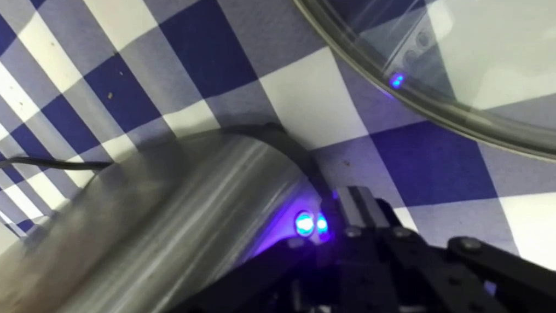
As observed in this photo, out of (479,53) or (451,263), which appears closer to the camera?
(451,263)

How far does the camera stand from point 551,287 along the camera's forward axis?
10.5 centimetres

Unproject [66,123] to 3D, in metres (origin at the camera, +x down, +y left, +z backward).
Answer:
(-0.025, 0.163, -0.310)

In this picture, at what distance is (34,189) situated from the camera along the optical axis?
1.388 ft

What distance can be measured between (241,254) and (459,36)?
0.12m

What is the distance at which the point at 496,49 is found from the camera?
143 millimetres

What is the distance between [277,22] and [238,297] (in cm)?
12.6

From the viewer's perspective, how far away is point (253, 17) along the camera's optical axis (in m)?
0.18

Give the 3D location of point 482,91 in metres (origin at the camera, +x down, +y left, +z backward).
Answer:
(-0.025, -0.077, -0.152)

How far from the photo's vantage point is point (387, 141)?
0.614 feet

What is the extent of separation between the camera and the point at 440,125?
0.16 m

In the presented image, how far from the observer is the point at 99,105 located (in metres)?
0.28

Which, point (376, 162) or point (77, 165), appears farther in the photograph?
point (77, 165)

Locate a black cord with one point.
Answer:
(20, 161)

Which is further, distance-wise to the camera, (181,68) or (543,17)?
(181,68)

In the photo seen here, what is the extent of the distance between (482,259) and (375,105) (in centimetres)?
8.4

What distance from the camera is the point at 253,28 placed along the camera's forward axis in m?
0.19

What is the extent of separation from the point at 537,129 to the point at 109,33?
21.8 cm

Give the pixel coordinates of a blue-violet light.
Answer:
[305,223]
